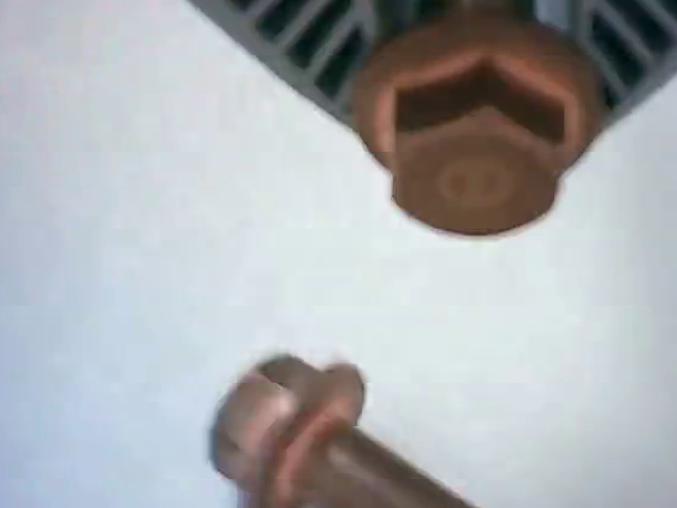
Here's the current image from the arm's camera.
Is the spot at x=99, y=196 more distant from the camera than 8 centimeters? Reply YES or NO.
YES
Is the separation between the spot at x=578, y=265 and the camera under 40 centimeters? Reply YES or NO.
YES
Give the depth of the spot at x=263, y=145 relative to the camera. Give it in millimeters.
159 millimeters
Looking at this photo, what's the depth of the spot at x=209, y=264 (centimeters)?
18.3 centimeters
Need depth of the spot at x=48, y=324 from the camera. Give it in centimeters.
19.9 centimeters
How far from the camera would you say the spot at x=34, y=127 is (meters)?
0.158 meters
